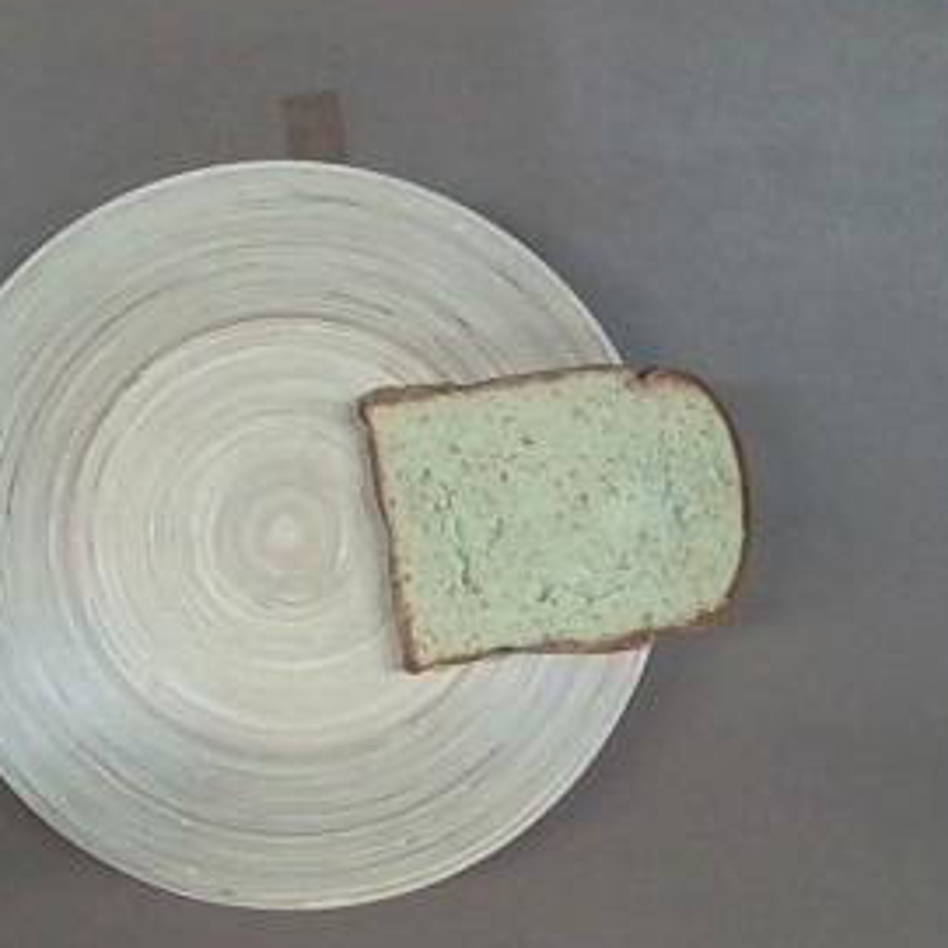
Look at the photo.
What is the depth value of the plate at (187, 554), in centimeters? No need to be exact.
57
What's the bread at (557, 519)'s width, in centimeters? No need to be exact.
14
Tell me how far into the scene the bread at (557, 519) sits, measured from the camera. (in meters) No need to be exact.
0.53
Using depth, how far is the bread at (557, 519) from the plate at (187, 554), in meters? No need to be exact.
0.16
